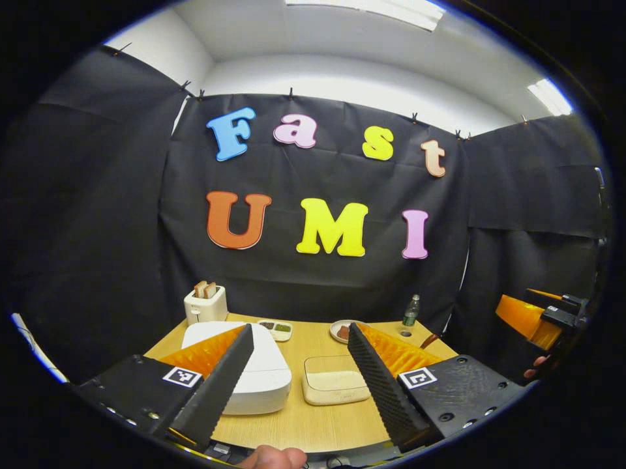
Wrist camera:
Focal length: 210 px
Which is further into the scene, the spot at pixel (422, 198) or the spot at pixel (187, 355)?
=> The spot at pixel (422, 198)
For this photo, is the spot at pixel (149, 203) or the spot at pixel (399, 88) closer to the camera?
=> The spot at pixel (149, 203)
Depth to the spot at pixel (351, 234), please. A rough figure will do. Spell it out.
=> Thirty-eight inches
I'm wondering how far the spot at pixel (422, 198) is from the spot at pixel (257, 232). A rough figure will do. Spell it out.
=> Thirty-four inches
